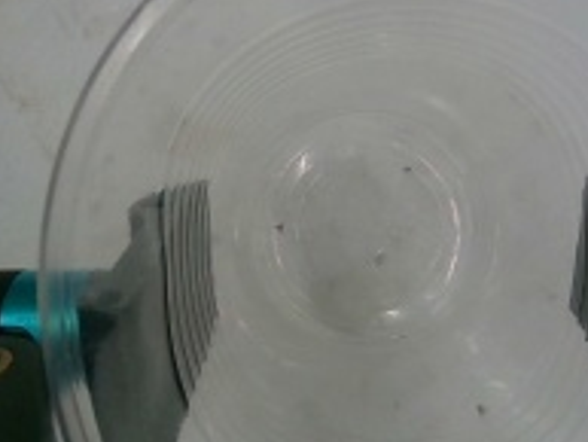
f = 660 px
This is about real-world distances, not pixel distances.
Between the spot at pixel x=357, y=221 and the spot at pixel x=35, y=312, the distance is nine centimetres.
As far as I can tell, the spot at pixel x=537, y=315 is fifteen centimetres from the camera.
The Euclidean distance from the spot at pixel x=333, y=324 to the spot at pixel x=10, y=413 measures eleven centimetres.
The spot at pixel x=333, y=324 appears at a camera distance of sixteen centimetres.
